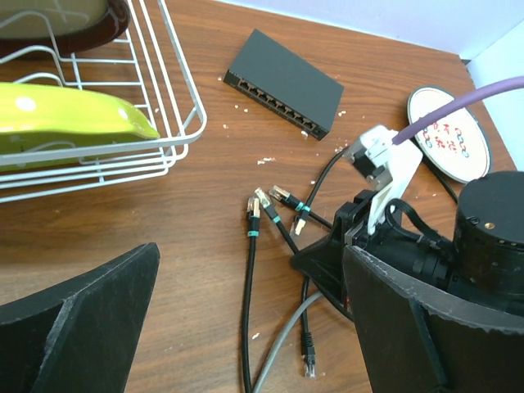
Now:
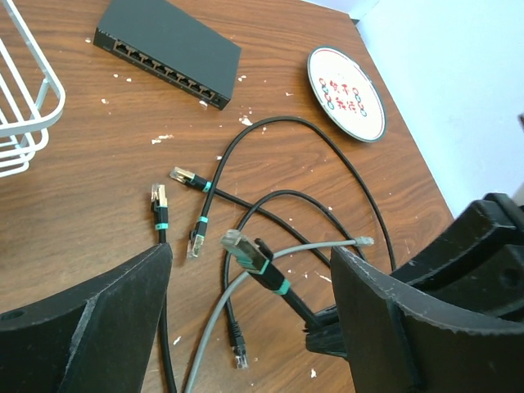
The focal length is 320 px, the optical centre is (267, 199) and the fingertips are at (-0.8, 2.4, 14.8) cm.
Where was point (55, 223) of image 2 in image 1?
[177, 218]
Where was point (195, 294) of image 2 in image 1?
[277, 298]
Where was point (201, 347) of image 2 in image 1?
[274, 347]
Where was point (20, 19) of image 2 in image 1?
[187, 66]
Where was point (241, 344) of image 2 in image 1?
[312, 354]
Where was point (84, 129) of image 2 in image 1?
[207, 147]
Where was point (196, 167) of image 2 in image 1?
[292, 188]
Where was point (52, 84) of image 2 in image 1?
[199, 112]
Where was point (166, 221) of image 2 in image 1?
[257, 229]
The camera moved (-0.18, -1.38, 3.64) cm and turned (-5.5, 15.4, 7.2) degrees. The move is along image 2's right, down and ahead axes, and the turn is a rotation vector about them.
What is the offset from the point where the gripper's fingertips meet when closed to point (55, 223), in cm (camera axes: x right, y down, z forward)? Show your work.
Match in image 1: (177, 218)
Lens distortion: small, but the shift is too small to rely on once the turn is undone
Estimated depth ≈ 26.2 cm
Right of the camera ≈ -17.6 cm
Down from the camera ≈ 2.1 cm
From the fingertips = (right, down, depth) − fingertips = (-17.6, 2.1, 26.2) − (-0.8, 2.4, 14.8) = (-16.8, -0.3, 11.4) cm
Would closing now pinch that exact spot? no
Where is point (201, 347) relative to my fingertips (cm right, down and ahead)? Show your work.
Match in image 1: (274, 347)
Lens distortion: small
With the camera's turn undone = (274, 347) rotated by (5.5, -15.4, -7.2) degrees = (205, 317)
Shift in y = 317 − 347 = -30 px
Pixels from centre = 317 − 199 = 118 px
Depth = (focal length × move down − pixels from centre × move ahead) / shift = (320 × (-1.38) − 118 × 3.64) / (-30) = (-441.6 − 429.52) / (-30) = -871.12 / (-30) = 29.0 cm
Right of the camera ≈ -6.1 cm
Down from the camera ≈ 13.6 cm
From the fingertips = (right, down, depth) − fingertips = (-6.1, 13.6, 29.0) − (-0.8, 2.4, 14.8) = (-5.3, 11.2, 14.2) cm
Would closing now pinch that exact spot? no
